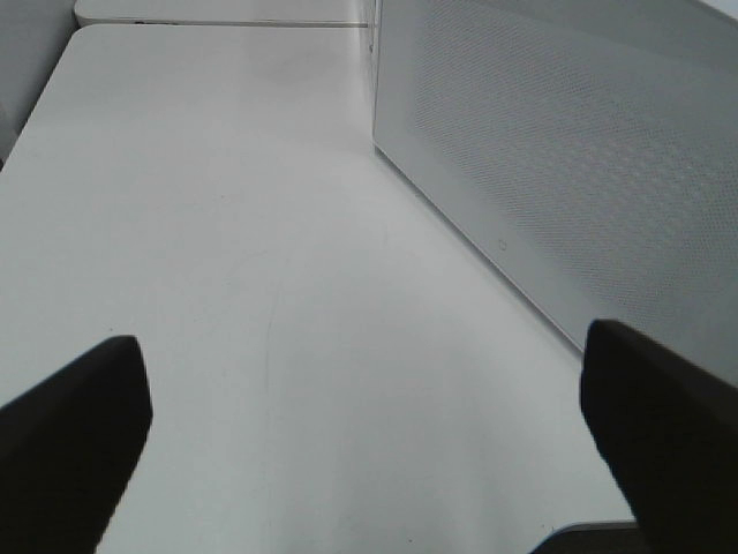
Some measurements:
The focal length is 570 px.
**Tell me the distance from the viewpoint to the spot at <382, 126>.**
20.3 inches

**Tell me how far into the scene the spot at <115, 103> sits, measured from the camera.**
23.1 inches

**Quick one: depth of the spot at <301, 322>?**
16.4 inches

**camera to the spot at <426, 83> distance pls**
17.0 inches

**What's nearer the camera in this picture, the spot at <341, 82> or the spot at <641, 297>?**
the spot at <641, 297>

